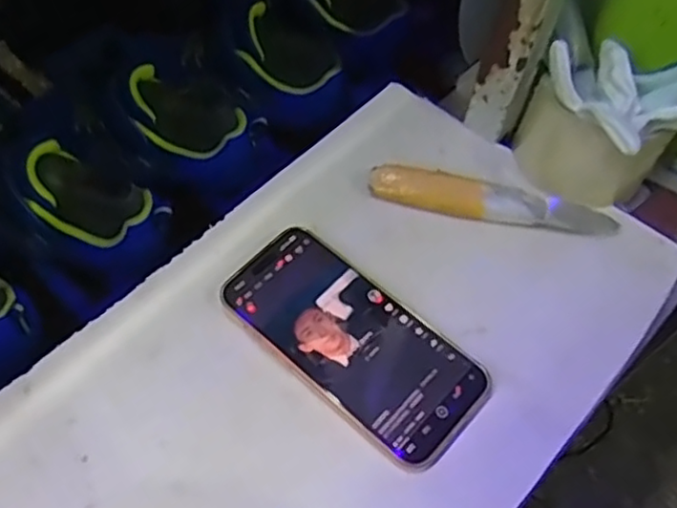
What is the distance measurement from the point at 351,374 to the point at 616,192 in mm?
257

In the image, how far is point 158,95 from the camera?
509 millimetres

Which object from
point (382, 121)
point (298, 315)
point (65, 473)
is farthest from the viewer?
point (382, 121)

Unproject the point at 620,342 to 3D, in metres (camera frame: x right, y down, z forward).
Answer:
(0.181, 0.057, 0.450)

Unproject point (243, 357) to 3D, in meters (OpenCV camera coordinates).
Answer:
(-0.059, 0.064, 0.410)

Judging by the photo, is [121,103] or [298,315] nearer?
[298,315]

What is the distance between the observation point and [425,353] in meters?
0.415

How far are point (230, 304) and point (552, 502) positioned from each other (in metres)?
0.936

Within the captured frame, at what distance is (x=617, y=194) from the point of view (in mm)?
520

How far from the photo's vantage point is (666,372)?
4.506ft

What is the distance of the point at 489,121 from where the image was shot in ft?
1.691

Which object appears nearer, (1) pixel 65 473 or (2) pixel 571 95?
(1) pixel 65 473

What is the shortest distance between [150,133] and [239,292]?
170 millimetres

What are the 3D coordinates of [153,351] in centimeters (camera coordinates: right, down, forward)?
(-11.6, 6.1, 41.1)

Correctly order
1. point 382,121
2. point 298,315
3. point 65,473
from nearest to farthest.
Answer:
point 65,473 < point 298,315 < point 382,121

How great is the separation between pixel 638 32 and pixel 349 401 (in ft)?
1.101

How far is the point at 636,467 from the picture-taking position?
124.7 centimetres

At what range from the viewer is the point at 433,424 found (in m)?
0.390

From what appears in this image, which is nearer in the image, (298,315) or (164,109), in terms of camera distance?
(298,315)

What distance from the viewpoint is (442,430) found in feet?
1.274

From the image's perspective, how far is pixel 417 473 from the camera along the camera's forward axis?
384 mm

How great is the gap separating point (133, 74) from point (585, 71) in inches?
13.11

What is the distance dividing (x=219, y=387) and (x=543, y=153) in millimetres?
288
